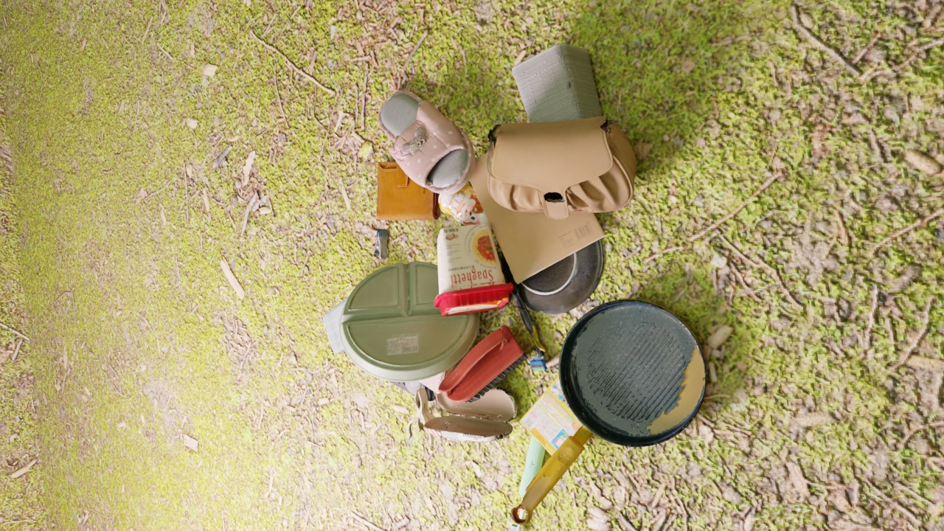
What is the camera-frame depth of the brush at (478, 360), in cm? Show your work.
Edge pixels: (446, 397), (514, 337)
Real size parallel to the image plane ≈ 14.2 cm
Apparent size = sqrt((514 - 446)^2 + (397 - 337)^2) = 91 px
Focal length ≈ 680 px
Depth = focal length * real size / apparent size = 680 * 14.2 / 91 = 106.1 cm
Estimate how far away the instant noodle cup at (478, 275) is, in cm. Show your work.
Edge pixels: (475, 224), (475, 312)
Real size parallel to the image plane ≈ 13.6 cm
Apparent size = 312 - 224 = 88 px
Depth = focal length * real size / apparent size = 680 * 13.6 / 88 = 105.1 cm
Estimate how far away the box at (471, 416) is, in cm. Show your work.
Edge pixels: (417, 414), (516, 414)
Real size parallel to the image plane ≈ 16.1 cm
Apparent size = 516 - 417 = 99 px
Depth = focal length * real size / apparent size = 680 * 16.1 / 99 = 110.6 cm
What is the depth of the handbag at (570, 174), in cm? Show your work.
Edge pixels: (487, 174), (636, 162)
Real size parallel to the image plane ≈ 20.3 cm
Apparent size = sqrt((636 - 487)^2 + (174 - 162)^2) = 149 px
Depth = focal length * real size / apparent size = 680 * 20.3 / 149 = 92.6 cm
